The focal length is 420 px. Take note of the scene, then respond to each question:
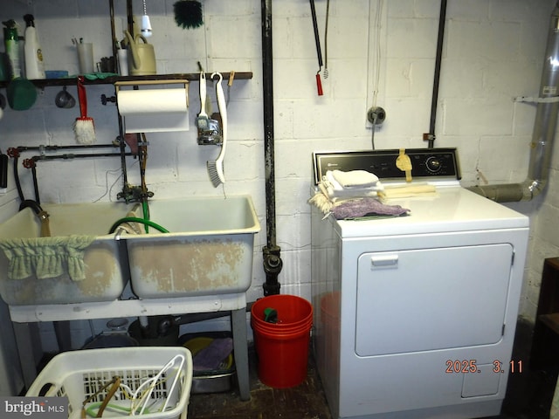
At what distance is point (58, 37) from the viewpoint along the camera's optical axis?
1.92 meters

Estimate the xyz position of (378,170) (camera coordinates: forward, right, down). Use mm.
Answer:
(2066, 489, -192)

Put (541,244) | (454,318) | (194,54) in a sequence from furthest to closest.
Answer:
1. (541,244)
2. (194,54)
3. (454,318)

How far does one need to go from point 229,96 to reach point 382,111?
2.55ft

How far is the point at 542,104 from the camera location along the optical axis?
2.18 meters

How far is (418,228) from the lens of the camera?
1556 millimetres

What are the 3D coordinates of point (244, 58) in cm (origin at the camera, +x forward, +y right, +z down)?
(202, -17, -73)

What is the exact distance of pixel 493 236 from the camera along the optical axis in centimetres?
160

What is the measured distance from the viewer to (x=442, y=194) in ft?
6.57

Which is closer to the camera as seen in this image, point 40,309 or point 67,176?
point 40,309

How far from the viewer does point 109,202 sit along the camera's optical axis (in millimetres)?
2102

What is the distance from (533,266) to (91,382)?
2.43m

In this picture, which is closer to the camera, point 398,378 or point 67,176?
point 398,378

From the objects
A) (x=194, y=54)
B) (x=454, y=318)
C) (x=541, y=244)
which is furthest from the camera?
(x=541, y=244)

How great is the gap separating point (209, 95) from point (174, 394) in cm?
133

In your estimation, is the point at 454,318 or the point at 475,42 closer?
the point at 454,318

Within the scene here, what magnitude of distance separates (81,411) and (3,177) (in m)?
1.04

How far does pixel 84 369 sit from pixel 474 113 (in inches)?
87.9

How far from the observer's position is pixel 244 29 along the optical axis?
1985 millimetres

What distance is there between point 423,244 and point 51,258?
138 centimetres

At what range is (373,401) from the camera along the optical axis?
5.72ft

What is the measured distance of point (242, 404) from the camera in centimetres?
198

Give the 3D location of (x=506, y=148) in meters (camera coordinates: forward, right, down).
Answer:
(2.32, 1.25, -0.34)
